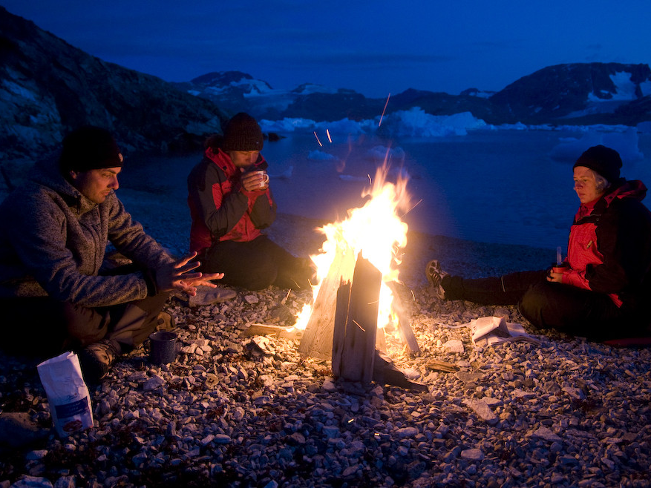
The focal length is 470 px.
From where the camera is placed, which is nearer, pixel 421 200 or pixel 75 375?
pixel 75 375

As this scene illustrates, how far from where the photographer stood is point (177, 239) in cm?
724

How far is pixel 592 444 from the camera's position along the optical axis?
261 centimetres

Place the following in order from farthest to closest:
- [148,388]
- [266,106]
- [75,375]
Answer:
[266,106] → [148,388] → [75,375]

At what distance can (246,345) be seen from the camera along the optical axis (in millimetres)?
3650

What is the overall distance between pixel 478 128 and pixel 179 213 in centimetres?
4838

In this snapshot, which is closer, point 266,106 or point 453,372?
point 453,372

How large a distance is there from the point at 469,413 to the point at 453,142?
3309cm

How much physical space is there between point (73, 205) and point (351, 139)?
33.8 meters

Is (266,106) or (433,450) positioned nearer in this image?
(433,450)

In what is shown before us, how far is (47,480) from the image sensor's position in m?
2.24

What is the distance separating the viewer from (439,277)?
508 cm

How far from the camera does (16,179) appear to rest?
11.6 m

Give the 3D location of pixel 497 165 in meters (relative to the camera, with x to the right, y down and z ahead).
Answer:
(7.77, -3.54, 21.31)

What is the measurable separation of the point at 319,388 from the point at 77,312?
5.53 ft

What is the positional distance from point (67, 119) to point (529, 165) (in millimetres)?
19982

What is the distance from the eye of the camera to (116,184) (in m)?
3.19

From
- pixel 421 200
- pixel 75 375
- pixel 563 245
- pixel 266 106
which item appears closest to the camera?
pixel 75 375

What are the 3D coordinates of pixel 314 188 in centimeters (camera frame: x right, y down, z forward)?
(-34, -171, 1458)

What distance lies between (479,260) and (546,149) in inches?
1033

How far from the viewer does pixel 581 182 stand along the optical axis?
3.96 meters

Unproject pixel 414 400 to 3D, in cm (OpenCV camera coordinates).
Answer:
(58, 102, 309)

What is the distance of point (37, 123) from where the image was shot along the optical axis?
17.6 m
